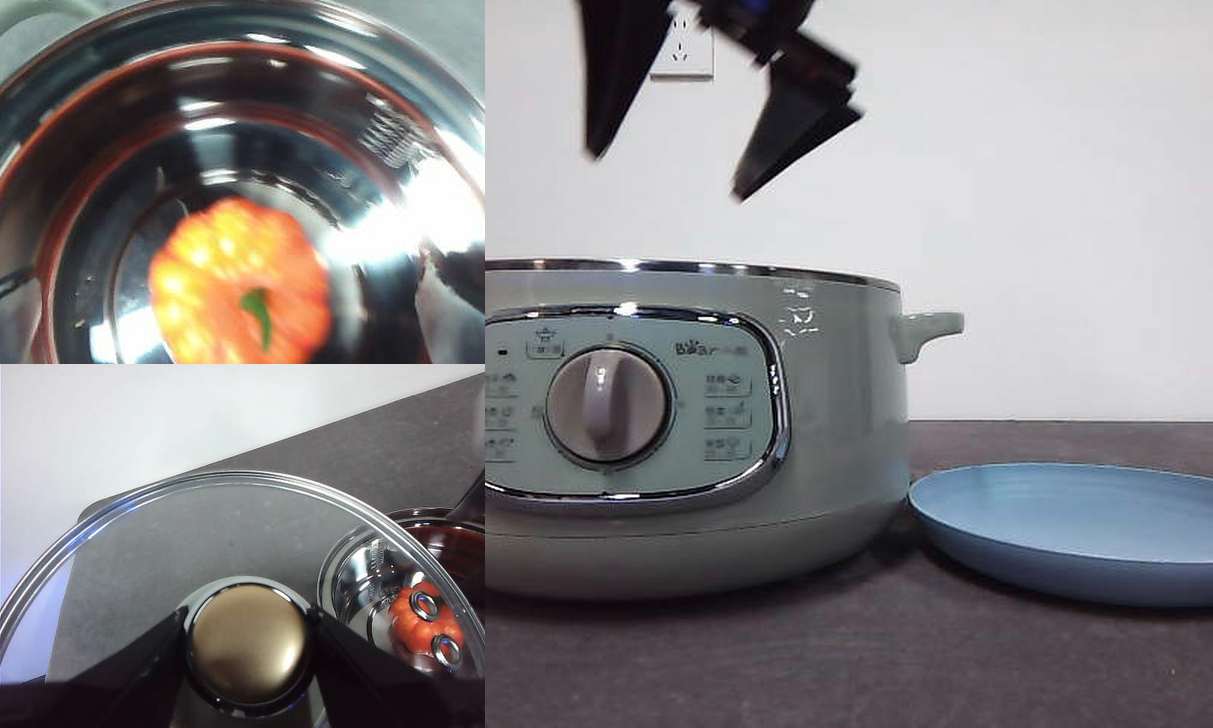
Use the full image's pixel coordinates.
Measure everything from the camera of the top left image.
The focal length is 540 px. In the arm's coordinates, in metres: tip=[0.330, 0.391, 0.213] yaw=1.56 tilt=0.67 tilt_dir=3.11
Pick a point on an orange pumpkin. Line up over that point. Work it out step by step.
Orange pumpkin: at (239, 311)
Going straight down, the gripper lands at: (225, 303)
Gap right in the picture: about 0.005 m
Gap up in the picture: about -0.003 m
Picture right, in the arm's axes = (cos(yaw), sin(yaw)) = (cos(1.56), sin(1.56)) = (0.011, 1.000)
Picture up, in the arm's axes = (-sin(yaw), cos(yaw)) = (-1.000, 0.011)
Move = gap right * picture right + gap up * picture up = 0.005 * (0.011, 1.000) + (-0.003) * (-1.000, 0.011) = (0.003, 0.005) m
Goal = tip + move = (0.330, 0.391) + (0.003, 0.005) = (0.333, 0.396) m
Distance to move = sqrt(0.003^2 + 0.005^2) = 0.006 m
Lined up already (within 0.02 m)? 0.006 < 0.02, so yes
